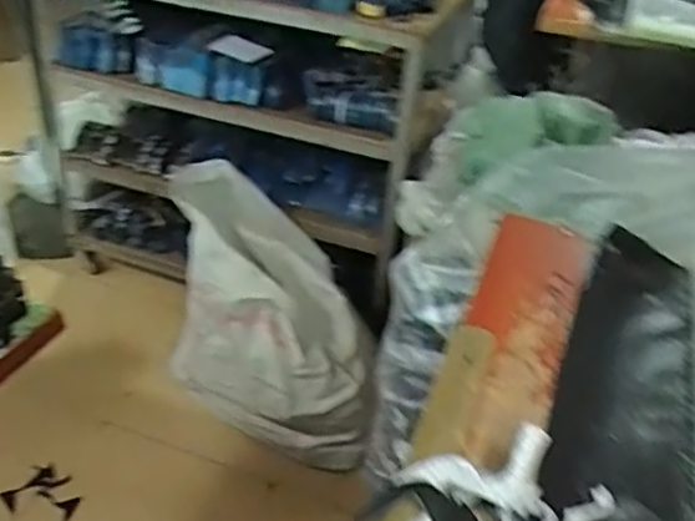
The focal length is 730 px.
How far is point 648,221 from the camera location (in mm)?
1048

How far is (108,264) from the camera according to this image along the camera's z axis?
7.502ft

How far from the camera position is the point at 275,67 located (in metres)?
1.84

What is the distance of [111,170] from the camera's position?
1978mm

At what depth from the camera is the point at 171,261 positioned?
2199 mm

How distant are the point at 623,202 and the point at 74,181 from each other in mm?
1585

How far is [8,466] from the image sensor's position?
1.67 meters

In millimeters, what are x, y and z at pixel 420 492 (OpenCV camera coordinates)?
(53, 170, 535)

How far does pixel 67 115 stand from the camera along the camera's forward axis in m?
2.15

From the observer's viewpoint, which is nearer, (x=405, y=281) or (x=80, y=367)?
(x=405, y=281)

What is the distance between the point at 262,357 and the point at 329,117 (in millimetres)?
622

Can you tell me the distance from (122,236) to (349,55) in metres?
0.89

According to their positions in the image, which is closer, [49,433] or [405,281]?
[405,281]

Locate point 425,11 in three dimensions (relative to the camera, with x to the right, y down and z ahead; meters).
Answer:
(0.177, -0.564, 1.660)

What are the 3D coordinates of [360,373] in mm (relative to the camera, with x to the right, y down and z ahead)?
(32, 273, 1772)

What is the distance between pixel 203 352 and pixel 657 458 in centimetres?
121.7

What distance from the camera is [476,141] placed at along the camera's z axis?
5.287ft

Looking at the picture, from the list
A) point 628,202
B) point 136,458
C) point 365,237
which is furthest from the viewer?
point 365,237

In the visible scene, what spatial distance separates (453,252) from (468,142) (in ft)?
1.85

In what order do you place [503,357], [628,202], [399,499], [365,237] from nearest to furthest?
1. [399,499]
2. [503,357]
3. [628,202]
4. [365,237]

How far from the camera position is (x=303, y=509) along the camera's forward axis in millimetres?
1743

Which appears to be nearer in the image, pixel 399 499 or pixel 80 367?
pixel 399 499

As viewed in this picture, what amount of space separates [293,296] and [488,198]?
781mm
